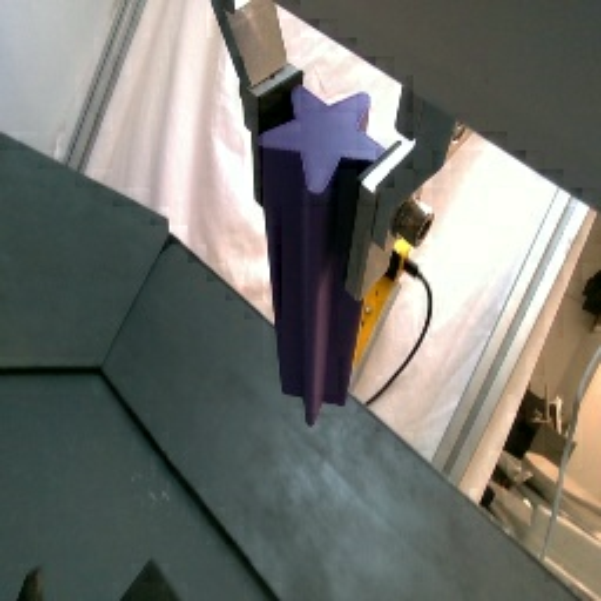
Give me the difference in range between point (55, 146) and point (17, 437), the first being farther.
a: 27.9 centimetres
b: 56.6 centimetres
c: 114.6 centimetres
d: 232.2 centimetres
b: 56.6 centimetres
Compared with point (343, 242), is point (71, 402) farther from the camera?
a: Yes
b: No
a: Yes
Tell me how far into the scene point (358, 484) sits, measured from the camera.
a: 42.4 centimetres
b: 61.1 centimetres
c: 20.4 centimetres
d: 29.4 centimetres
a: 42.4 centimetres
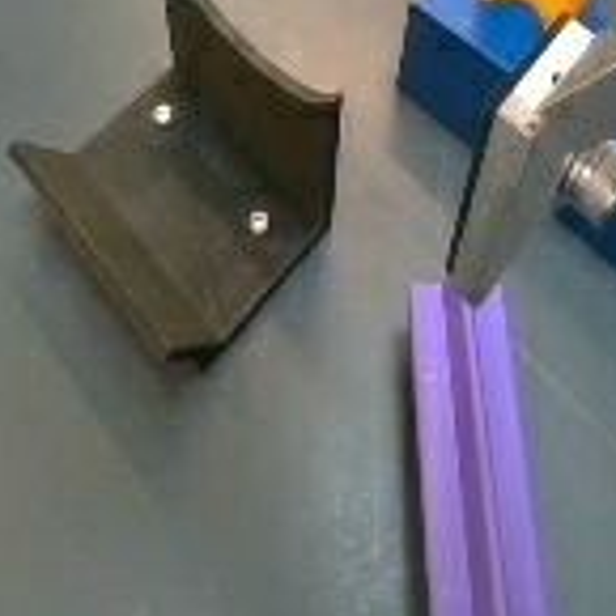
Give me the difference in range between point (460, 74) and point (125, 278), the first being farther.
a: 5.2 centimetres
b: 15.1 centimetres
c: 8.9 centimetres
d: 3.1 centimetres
a: 5.2 centimetres
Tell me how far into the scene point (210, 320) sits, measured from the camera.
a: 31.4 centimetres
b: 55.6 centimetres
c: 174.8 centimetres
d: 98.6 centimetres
a: 31.4 centimetres
